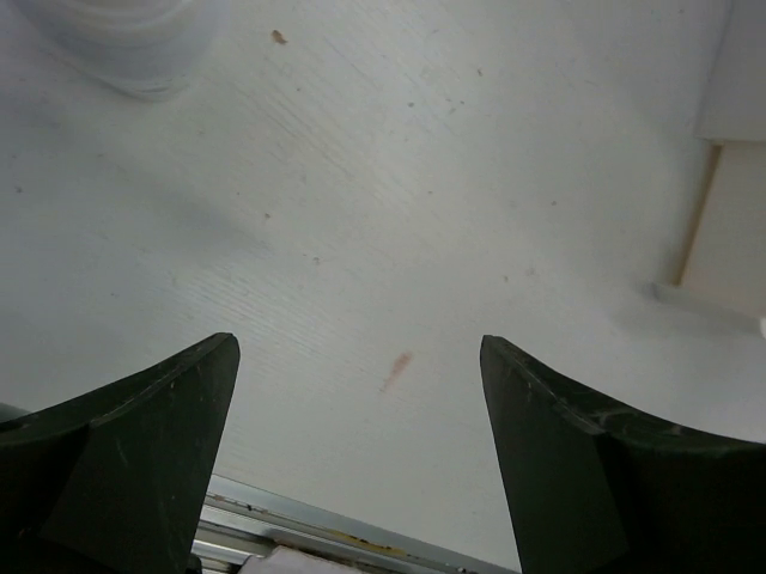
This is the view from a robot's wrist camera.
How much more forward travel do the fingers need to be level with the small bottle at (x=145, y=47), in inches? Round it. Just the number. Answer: 5
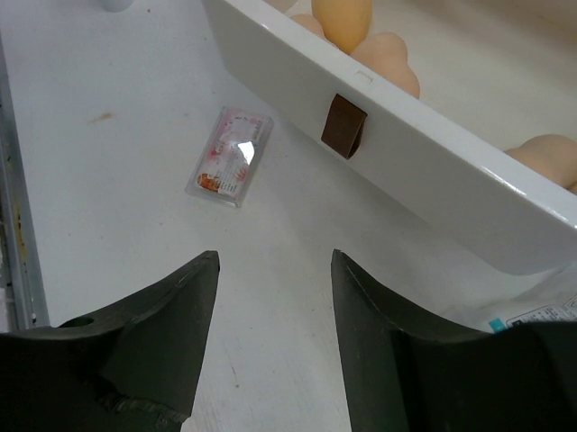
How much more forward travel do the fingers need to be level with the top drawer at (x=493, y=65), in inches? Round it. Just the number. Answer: 6
